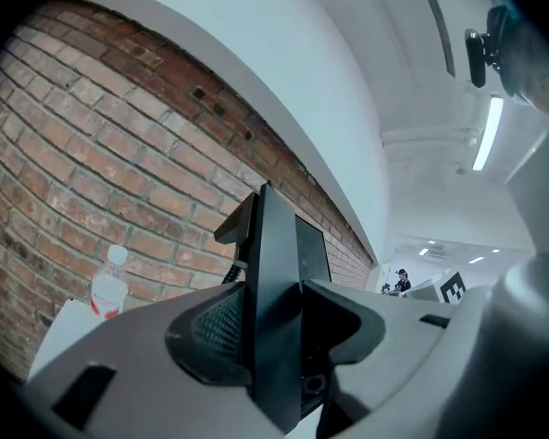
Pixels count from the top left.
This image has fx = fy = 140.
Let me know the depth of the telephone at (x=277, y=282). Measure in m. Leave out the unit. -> 0.105
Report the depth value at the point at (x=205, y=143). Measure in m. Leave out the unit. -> 0.331
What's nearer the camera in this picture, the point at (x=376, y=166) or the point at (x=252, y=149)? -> point at (x=252, y=149)
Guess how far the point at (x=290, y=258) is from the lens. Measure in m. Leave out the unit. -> 0.118
